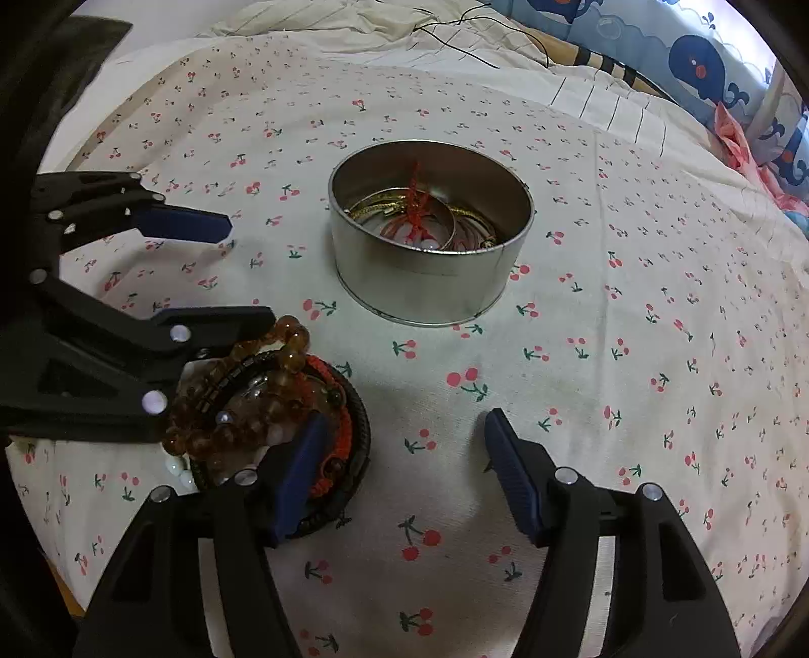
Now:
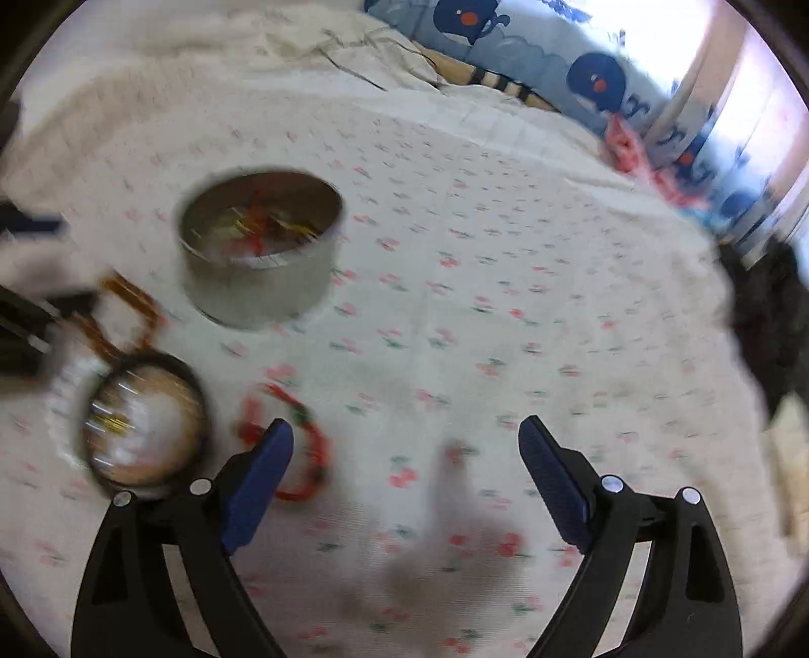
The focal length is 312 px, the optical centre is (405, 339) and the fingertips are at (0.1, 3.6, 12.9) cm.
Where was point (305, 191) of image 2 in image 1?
[472, 170]
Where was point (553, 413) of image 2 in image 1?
[703, 434]
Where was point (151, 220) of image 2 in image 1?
[278, 194]
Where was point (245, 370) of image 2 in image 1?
[422, 375]
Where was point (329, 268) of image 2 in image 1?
[514, 262]
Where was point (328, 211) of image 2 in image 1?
[508, 196]
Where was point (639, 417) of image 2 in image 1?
[761, 442]
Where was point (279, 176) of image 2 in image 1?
[437, 149]
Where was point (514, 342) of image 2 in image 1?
[679, 357]
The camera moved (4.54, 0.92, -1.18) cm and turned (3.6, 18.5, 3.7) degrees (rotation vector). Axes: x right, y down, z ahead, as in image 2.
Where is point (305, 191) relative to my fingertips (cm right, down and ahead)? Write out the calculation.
Match in image 1: (472, 170)
Lens distortion: too large to triangulate
Depth ≈ 17.8 cm
Right of the camera ≈ -6.5 cm
Down from the camera ≈ -9.6 cm
From the fingertips = (right, down, depth) - fingertips = (-6.5, -9.6, 17.8) - (0.1, 3.6, 12.9) = (-6.6, -13.2, 4.9) cm
Between the fingers? no
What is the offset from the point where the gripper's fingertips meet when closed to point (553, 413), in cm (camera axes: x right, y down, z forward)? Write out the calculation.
Match in image 1: (703, 434)
Lens distortion: too large to triangulate
Depth ≈ 17.3 cm
Right of the camera ≈ 9.1 cm
Down from the camera ≈ 4.5 cm
From the fingertips = (right, down, depth) - fingertips = (9.1, 4.5, 17.3) - (0.1, 3.6, 12.9) = (9.0, 0.9, 4.4) cm
Between the fingers? no
